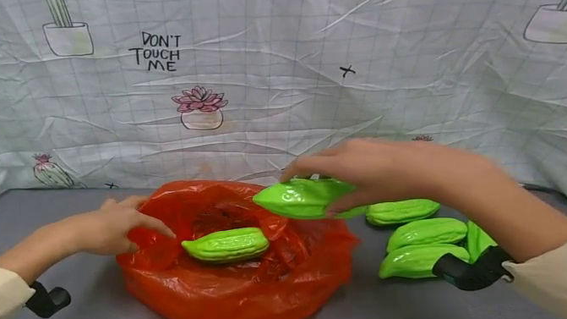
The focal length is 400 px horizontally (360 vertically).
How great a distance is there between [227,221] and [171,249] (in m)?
0.108

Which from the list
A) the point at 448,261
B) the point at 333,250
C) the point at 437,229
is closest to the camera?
the point at 448,261

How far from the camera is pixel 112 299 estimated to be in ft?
1.643

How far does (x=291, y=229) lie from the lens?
61.1 centimetres

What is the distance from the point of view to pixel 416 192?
34.8cm

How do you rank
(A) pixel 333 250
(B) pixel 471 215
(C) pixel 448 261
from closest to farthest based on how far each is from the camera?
(B) pixel 471 215 < (C) pixel 448 261 < (A) pixel 333 250

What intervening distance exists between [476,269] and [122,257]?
0.384 m

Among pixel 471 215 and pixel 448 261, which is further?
pixel 448 261

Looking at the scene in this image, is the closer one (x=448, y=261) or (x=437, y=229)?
(x=448, y=261)

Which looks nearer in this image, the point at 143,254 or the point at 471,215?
the point at 471,215

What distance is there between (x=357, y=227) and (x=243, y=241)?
198 millimetres

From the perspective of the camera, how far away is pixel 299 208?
0.429m

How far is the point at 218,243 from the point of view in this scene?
54.8 cm

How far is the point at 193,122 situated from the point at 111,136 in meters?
0.138

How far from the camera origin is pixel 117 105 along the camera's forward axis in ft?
1.940

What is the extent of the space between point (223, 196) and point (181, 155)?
156 mm

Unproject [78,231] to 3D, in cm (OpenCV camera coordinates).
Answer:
(-20.9, 8.0, 37.6)

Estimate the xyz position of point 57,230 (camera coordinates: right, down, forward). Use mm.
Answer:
(-227, 77, 366)

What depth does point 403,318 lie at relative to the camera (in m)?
0.526

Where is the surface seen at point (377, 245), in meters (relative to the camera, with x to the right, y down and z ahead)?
(0.142, 0.146, 0.620)

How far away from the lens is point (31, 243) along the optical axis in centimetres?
34.3

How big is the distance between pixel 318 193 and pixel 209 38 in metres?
0.285

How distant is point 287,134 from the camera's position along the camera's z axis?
667 mm
